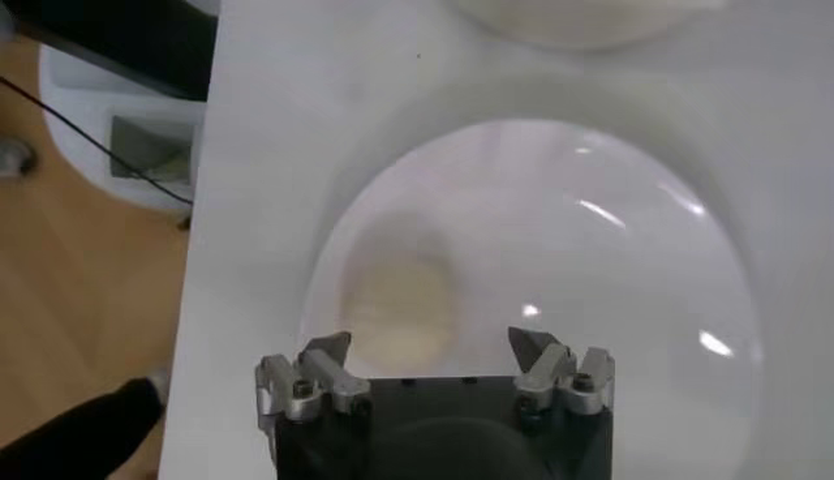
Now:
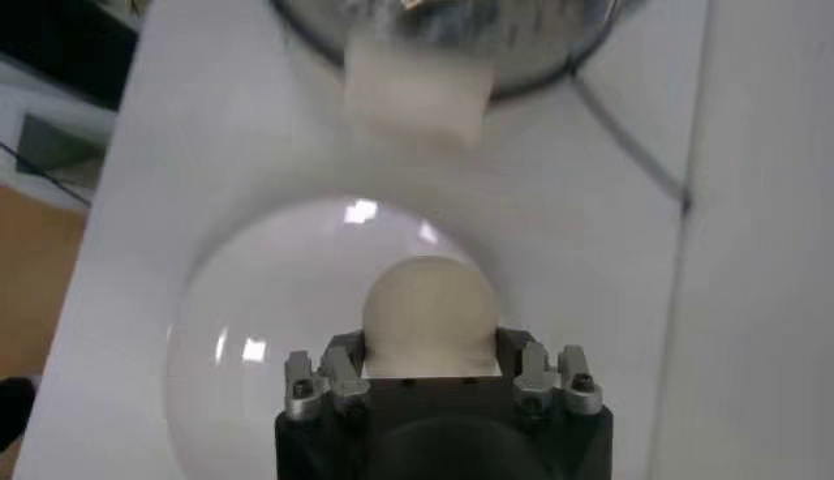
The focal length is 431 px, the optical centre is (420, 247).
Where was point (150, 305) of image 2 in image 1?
[283, 286]
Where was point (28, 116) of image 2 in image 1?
[116, 119]
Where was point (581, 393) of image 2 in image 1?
on the gripper
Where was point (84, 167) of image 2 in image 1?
[176, 164]
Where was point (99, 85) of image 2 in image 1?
[180, 74]
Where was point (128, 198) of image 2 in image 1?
[242, 160]
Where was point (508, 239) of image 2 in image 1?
[726, 157]
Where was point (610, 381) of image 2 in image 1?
out of view
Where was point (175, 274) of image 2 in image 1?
[306, 246]
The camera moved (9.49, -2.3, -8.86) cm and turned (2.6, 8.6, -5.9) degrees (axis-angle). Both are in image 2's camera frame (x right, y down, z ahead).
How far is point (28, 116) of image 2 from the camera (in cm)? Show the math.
In image 1: (116, 119)
Lens distortion: small
Corrected for the turn = (116, 119) rotated by (-2.6, -8.6, 5.9) degrees = (29, 88)
Shift in y = 88 - 116 = -28 px
Pixels from centre = 88 - 247 = -159 px
Depth = (focal length · move down - pixels from centre · move ahead) / shift = (431 · (-2.3) - (-159) · (-8.86)) / (-28) = (-991.3 - 1408.74) / (-28) = -2400.04 / (-28) = 85.7 cm
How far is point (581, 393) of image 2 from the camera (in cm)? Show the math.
In image 1: it moves with the camera, so can't triangulate
Estimated depth ≈ 14.6 cm
